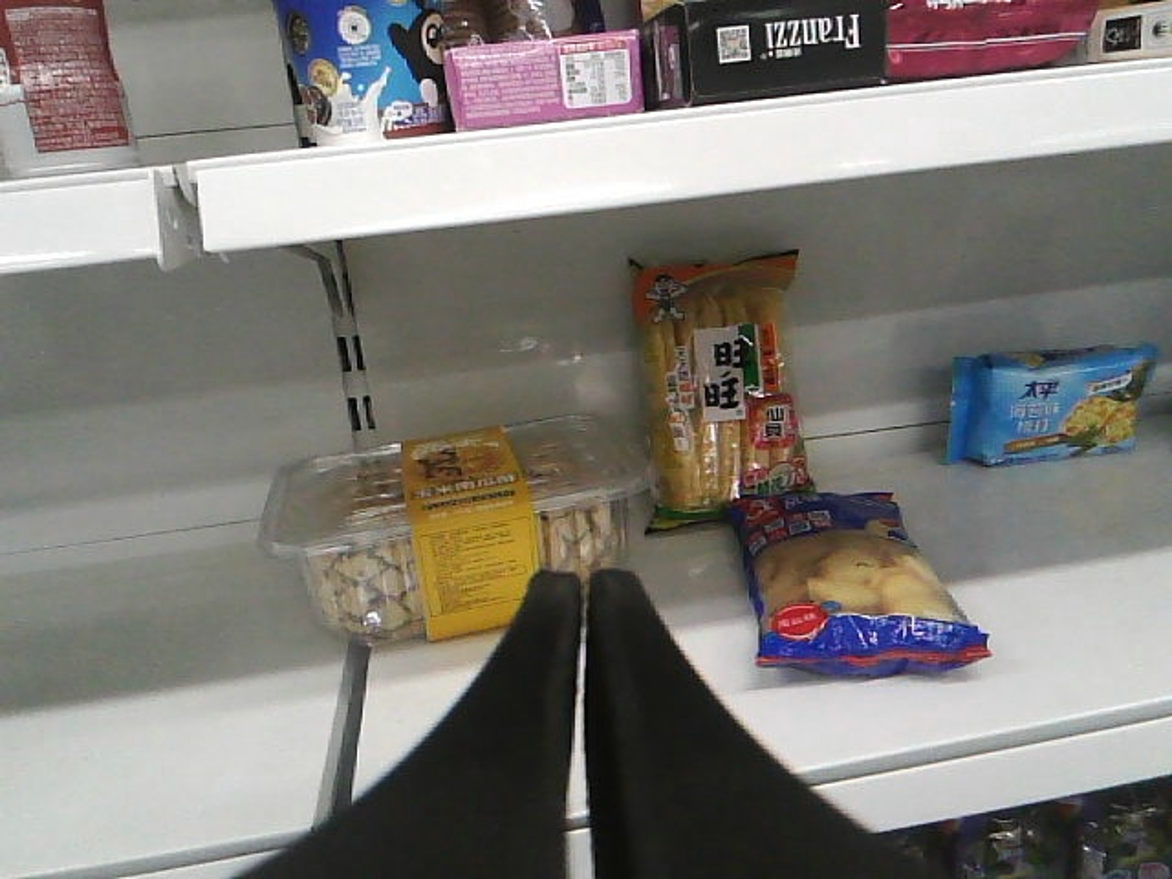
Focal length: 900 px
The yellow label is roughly 0.071 metres across.
